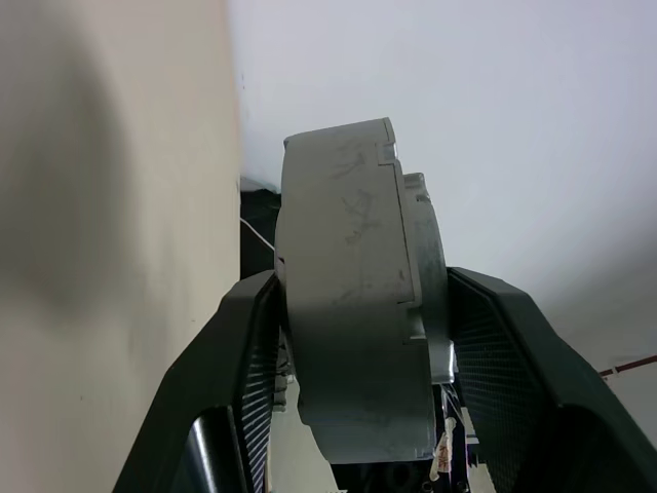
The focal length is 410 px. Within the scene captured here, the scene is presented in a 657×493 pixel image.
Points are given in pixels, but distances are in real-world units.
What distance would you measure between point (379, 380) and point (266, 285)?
0.031 meters

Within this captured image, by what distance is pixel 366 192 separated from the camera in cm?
10.0

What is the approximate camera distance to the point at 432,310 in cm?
8.9

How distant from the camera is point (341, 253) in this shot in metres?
0.091

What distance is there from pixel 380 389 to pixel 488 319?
0.026 metres

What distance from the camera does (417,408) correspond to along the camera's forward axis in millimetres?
86

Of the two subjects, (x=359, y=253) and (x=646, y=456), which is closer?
(x=646, y=456)

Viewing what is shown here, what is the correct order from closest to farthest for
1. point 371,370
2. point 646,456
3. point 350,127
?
point 646,456
point 371,370
point 350,127

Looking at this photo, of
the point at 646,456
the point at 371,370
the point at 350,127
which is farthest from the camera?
the point at 350,127

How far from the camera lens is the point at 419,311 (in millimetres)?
82

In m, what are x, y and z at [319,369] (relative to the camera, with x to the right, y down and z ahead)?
(-0.001, 0.025, 0.085)

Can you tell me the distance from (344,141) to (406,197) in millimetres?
27

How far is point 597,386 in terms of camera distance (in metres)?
0.063

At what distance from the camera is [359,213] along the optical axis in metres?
0.098

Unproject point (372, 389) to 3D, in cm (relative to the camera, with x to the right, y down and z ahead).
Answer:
(1.0, 2.9, 8.3)

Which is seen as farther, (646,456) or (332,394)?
(332,394)

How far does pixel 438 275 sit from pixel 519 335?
27mm

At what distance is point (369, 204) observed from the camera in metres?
0.098

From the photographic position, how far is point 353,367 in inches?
3.25

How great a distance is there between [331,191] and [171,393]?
60 mm

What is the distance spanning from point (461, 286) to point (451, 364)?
2.4cm

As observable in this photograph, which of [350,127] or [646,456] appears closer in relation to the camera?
[646,456]

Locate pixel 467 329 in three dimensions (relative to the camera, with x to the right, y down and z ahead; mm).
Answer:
(30, 17, 84)
